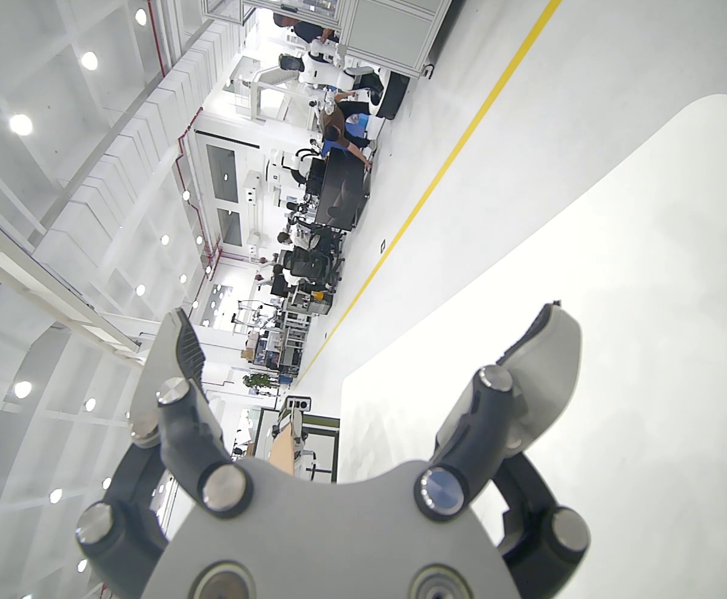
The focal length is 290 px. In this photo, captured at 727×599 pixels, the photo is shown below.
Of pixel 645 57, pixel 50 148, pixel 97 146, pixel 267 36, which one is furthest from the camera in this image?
pixel 267 36

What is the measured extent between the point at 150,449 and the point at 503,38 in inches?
91.87

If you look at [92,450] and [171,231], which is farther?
[171,231]

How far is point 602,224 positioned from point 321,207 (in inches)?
126.02

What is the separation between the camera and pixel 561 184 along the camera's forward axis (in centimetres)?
103.8

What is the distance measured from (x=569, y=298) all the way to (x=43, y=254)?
17.435 ft

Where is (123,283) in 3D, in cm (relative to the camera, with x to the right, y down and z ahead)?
(-411.7, -26.6, 457.1)

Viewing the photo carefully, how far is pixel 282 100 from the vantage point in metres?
5.48

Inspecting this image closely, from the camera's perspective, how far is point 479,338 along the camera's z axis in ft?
1.27

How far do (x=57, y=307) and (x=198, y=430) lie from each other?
5.27 meters

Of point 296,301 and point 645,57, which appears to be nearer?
point 645,57

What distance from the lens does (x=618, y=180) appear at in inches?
9.37

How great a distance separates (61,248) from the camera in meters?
3.40

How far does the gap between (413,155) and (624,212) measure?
2.81m

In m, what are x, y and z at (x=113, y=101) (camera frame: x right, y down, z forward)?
(-3.919, -3.107, 3.896)

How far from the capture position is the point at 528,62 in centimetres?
132.3

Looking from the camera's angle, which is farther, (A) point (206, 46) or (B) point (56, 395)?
(A) point (206, 46)

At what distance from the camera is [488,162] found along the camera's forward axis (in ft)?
4.96

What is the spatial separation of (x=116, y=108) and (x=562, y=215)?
6254mm

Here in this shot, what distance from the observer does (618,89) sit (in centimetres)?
85.0

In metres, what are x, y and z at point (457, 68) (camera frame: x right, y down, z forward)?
(0.744, -1.818, 2.121)

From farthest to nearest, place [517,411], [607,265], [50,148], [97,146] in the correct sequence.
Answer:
[97,146] → [50,148] → [607,265] → [517,411]

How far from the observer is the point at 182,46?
4.47 meters
